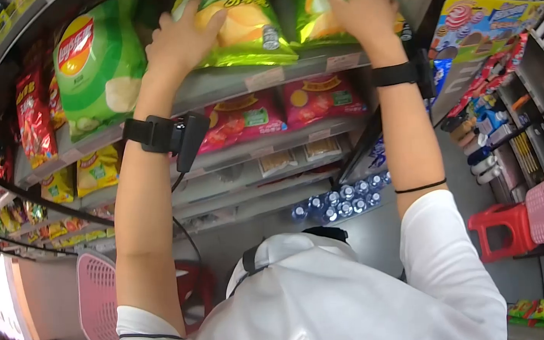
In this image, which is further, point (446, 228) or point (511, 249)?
point (511, 249)

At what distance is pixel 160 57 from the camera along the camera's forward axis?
223 millimetres

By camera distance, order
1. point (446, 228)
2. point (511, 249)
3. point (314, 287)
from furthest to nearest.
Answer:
point (511, 249)
point (314, 287)
point (446, 228)

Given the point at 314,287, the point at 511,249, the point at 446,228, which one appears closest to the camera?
the point at 446,228

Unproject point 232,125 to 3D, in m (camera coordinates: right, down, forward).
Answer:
(-0.086, -0.093, 0.498)

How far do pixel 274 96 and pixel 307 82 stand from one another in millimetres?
87

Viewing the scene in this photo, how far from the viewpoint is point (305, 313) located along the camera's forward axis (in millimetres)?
195

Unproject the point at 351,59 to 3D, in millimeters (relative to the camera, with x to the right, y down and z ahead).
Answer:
(119, -171, 320)

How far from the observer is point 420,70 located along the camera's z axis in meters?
0.233

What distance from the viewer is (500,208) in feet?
3.783

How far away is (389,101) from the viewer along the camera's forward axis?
0.254m

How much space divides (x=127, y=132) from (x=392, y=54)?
0.311m

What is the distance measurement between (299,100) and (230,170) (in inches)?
14.02

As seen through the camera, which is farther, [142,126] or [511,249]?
[511,249]

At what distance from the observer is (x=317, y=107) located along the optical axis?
512mm

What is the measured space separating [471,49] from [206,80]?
0.439 meters

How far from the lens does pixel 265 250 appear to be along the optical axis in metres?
0.417

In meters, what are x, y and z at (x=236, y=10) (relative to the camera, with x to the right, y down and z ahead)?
(-0.055, -0.210, 0.261)

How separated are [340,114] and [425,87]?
0.292 meters

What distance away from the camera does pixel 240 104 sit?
0.494 m

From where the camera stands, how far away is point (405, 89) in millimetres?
238

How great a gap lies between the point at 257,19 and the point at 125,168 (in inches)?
9.67

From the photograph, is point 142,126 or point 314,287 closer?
point 142,126
